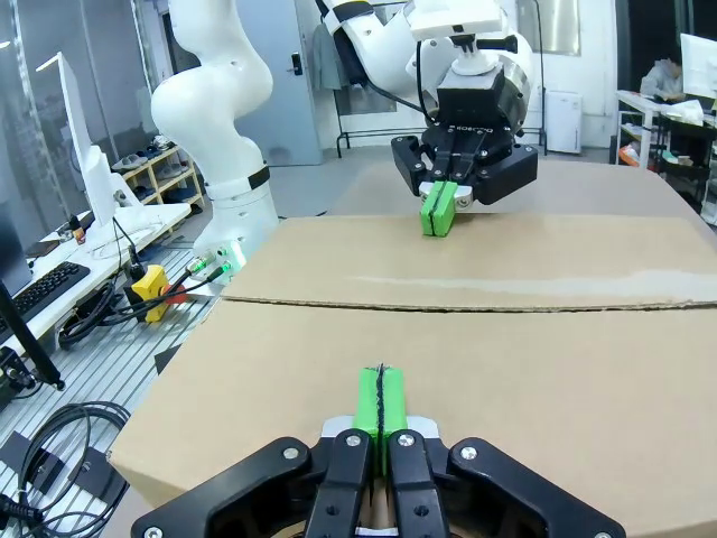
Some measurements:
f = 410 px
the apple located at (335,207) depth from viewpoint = no apple in this image
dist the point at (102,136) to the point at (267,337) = 3.28 m
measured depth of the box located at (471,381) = 0.17 m
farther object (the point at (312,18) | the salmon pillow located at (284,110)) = not found
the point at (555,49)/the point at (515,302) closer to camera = the point at (515,302)
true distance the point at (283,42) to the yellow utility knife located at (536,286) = not in this picture
